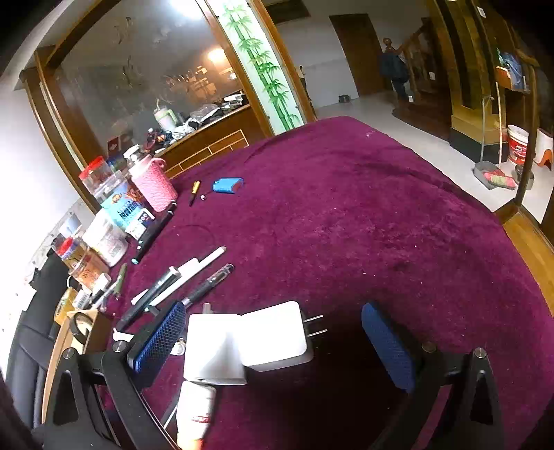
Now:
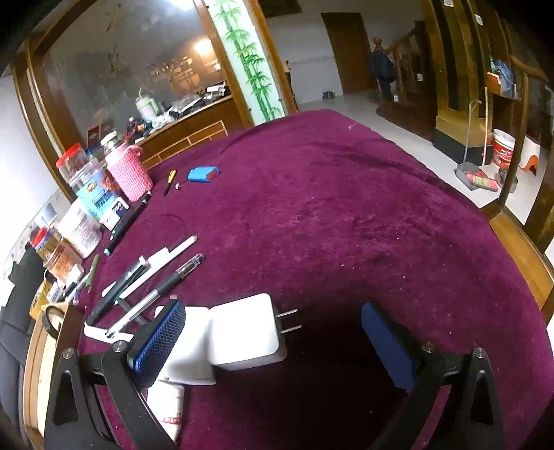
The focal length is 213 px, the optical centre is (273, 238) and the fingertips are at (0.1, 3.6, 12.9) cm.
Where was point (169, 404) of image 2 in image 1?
[200, 404]
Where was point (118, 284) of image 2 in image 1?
[149, 292]
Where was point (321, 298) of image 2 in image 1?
[345, 304]
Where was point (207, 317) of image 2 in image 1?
[238, 324]
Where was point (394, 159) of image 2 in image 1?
[412, 167]
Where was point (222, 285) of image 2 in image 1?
[252, 293]
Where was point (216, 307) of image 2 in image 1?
[247, 314]
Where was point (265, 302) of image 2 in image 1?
[294, 308]
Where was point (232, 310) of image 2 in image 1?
[262, 316]
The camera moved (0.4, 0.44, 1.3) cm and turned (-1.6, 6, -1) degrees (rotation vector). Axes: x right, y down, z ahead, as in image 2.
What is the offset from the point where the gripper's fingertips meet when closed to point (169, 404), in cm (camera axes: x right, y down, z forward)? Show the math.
Match in image 1: (200, 404)
Lens distortion: too large to triangulate
Estimated depth ~ 10.0 cm
Right of the camera ~ -7.2 cm
Down from the camera ~ 11.4 cm
From the fingertips = (right, down, depth) - fingertips = (-7.2, 11.4, 10.0) - (0.1, 3.6, 12.9) = (-7.3, 7.8, -2.9) cm
Between the fingers? no
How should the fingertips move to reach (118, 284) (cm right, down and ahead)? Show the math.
Match in image 1: (149, 292)
Lens distortion: too large to triangulate
Estimated depth ~ 21.3 cm
Right of the camera ~ -19.6 cm
Down from the camera ~ 5.8 cm
From the fingertips = (right, down, depth) - fingertips = (-19.6, 5.8, 21.3) - (0.1, 3.6, 12.9) = (-19.7, 2.2, 8.4) cm
Between the fingers? no
